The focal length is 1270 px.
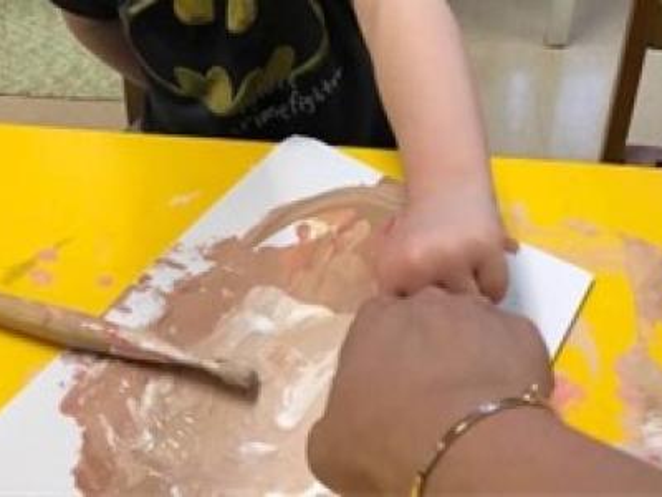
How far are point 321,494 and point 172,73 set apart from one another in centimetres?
44

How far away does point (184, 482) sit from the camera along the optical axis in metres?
0.57

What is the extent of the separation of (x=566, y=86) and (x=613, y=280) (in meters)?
1.22

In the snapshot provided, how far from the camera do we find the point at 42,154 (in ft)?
2.40

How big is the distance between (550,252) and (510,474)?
0.24 metres

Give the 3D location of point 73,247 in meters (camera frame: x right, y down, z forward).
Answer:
(-0.14, 0.00, 0.67)

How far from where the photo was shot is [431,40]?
74cm

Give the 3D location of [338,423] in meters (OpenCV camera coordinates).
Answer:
(0.00, 0.07, 0.54)

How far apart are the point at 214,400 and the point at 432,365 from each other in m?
0.12

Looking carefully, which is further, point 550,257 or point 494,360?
point 550,257

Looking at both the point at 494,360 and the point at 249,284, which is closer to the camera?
the point at 494,360

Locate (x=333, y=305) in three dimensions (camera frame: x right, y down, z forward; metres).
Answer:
(0.00, 0.03, 0.66)

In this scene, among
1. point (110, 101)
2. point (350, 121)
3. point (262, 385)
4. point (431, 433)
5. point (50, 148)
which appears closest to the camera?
point (431, 433)

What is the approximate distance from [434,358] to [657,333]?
16 cm

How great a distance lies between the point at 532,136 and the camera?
5.77 ft

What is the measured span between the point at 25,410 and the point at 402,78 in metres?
0.29

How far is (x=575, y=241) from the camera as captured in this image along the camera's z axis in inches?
27.6

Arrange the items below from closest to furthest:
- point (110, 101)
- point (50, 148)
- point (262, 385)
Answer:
point (262, 385) → point (50, 148) → point (110, 101)

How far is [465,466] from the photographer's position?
477mm

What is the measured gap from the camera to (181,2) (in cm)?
88

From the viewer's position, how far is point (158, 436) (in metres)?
0.59

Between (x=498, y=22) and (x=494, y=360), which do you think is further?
(x=498, y=22)

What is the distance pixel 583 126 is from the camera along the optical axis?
5.85 ft
